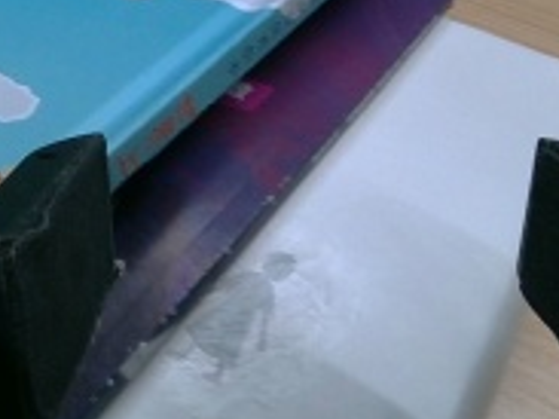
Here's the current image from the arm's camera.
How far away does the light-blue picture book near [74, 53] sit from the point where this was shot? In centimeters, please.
About 14.5 cm
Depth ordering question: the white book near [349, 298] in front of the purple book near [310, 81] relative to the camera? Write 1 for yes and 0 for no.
1
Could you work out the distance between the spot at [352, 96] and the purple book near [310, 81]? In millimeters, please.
About 11 mm
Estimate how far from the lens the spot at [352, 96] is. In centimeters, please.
About 16.5 cm
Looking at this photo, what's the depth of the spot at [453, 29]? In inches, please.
About 7.6 in
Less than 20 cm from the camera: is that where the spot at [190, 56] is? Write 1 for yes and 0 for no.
1
